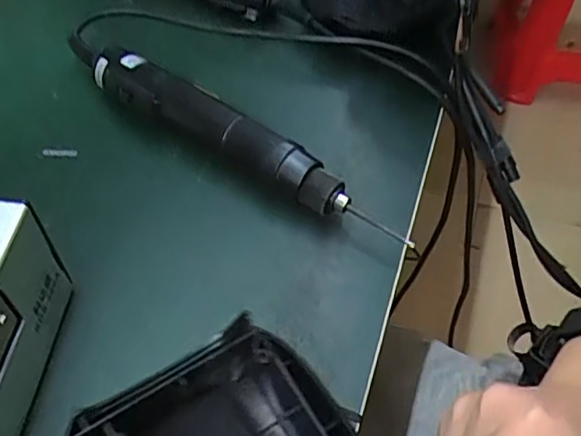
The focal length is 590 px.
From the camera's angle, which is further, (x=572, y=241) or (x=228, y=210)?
(x=572, y=241)

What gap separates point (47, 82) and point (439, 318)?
468 mm

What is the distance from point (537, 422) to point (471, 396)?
1.41 inches

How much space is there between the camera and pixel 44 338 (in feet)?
0.964

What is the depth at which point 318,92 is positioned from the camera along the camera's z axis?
441mm

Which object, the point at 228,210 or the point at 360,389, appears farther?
the point at 228,210

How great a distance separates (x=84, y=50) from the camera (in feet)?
1.386

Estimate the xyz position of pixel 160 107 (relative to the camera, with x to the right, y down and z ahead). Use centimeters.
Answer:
(-8.2, -7.0, 37.4)

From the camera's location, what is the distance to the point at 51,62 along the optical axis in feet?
1.397

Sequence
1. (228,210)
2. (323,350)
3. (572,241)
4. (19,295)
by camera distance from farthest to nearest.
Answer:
(572,241) > (228,210) > (323,350) > (19,295)

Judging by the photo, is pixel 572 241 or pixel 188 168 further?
pixel 572 241

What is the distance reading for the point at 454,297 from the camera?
2.114 ft

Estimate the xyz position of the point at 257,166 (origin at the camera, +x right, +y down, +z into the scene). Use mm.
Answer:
(-20, -31, 354)

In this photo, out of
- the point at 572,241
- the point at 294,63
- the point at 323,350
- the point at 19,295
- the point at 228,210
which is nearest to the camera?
the point at 19,295

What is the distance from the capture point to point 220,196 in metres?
0.361

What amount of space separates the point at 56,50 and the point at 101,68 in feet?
0.189

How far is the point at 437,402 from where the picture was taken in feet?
1.545

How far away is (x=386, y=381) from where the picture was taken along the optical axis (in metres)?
0.491

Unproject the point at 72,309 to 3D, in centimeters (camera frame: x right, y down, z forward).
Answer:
(-12.1, 5.1, 32.8)

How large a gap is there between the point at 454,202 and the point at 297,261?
9.41 inches

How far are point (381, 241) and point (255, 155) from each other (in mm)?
90

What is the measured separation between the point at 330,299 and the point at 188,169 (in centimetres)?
12.4

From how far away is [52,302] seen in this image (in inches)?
11.78
